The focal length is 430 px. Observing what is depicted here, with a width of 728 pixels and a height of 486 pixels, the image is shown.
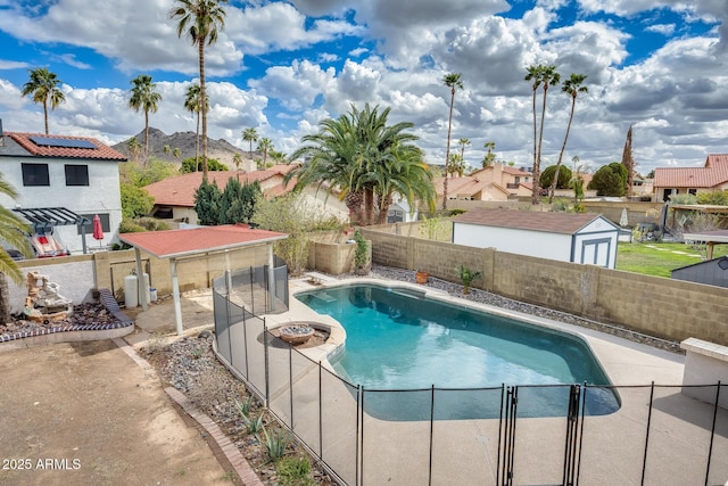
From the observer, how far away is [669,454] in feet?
25.0

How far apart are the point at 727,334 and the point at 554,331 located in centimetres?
481

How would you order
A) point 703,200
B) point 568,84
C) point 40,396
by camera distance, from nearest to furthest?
point 40,396, point 703,200, point 568,84

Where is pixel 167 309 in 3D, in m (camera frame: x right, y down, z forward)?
(-7.53, 2.53, 16.47)

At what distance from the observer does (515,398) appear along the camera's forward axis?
247 inches

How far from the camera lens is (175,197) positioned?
37.4 metres

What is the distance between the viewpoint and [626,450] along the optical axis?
7668 millimetres

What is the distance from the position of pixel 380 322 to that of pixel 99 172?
1920 cm

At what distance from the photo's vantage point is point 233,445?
8055 mm

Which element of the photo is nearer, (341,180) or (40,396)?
(40,396)

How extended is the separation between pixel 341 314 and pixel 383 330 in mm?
2349

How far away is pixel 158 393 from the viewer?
33.4ft

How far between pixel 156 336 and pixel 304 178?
15.8 m

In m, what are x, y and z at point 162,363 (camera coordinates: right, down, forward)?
(-5.58, 3.33, 11.86)

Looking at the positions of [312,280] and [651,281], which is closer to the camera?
[651,281]

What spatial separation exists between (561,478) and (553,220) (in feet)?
56.9

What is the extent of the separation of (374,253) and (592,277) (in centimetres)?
1303

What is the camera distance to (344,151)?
27359 mm

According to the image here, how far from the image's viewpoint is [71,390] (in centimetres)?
1020

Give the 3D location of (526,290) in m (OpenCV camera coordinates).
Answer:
(6.89, 2.03, 18.25)

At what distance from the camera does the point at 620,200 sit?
179ft

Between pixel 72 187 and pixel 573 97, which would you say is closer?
pixel 72 187

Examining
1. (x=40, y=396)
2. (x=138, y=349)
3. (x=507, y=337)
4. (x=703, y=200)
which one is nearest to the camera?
(x=40, y=396)
